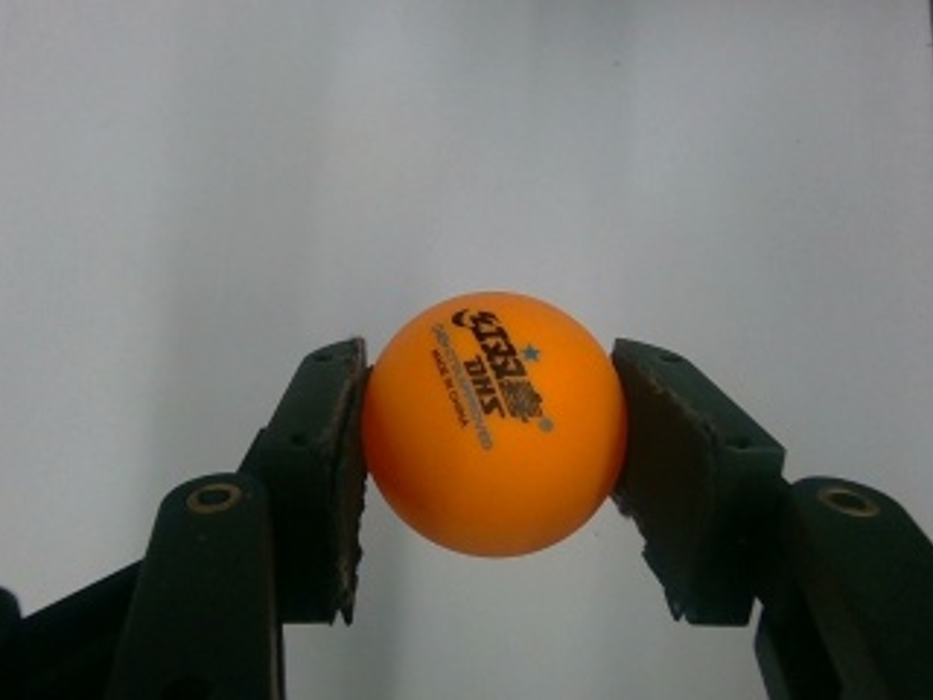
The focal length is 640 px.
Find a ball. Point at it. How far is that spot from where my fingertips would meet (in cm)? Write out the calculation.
Where the fingertips would meet: at (488, 392), depth ≈ 11.4 cm
Ball: at (494, 427), depth ≈ 6.8 cm
Ahead = object depth − fingertip depth = 6.8 − 11.4 = -4.6 cm
Right of the fingertips ≈ -0.3 cm
Down from the fingertips ≈ 0.1 cm
Straight-line distance = √(ahead² + right² + down²) = √((-4.6)² + (-0.3)² + 0.1²) = 4.6 cm
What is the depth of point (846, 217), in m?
0.242
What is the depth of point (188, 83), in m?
0.279
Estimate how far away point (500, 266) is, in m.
0.253
